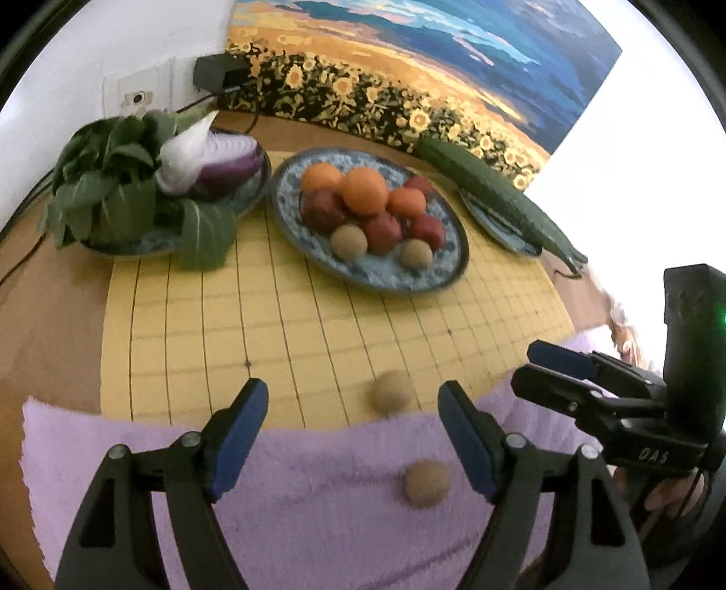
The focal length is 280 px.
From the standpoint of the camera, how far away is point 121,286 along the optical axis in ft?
0.436

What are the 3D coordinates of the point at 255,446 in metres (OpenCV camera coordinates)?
(-0.045, 0.064, 0.114)

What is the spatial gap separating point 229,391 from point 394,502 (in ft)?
0.341

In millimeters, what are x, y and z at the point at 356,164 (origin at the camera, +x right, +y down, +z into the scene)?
(6, -147, 254)

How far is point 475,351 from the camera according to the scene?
0.197 metres

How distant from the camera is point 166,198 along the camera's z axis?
0.143 meters

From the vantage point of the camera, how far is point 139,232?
125mm

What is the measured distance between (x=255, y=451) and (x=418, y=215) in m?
0.202

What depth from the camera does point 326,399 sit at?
0.146m

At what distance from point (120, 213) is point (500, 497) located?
0.198 meters

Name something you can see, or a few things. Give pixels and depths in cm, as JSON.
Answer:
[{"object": "yellow grid mat", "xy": [272, 327], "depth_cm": 15.7}, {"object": "purple towel", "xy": [317, 499], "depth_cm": 11.0}]

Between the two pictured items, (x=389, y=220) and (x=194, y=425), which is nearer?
(x=194, y=425)

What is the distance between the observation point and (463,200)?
29.2 cm

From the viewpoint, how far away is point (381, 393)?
0.470 ft

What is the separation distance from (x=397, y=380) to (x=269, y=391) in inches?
2.75

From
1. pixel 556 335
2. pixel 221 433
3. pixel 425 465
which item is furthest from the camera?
pixel 556 335

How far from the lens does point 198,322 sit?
0.143m

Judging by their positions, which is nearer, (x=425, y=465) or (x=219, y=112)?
(x=425, y=465)
